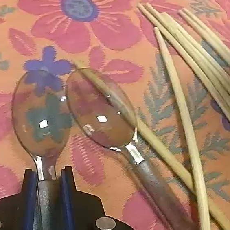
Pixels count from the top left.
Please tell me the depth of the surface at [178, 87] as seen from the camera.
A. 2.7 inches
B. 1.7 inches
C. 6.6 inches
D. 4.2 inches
C
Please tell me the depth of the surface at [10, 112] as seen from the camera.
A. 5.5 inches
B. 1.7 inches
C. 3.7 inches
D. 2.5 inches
A
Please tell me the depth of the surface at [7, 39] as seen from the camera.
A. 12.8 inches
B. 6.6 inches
B
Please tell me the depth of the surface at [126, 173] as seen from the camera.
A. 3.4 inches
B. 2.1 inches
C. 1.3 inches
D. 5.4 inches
D
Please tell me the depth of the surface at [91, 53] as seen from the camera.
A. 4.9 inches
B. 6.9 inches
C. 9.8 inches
B
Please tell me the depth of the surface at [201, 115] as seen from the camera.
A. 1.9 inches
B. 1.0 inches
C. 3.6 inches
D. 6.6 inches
D
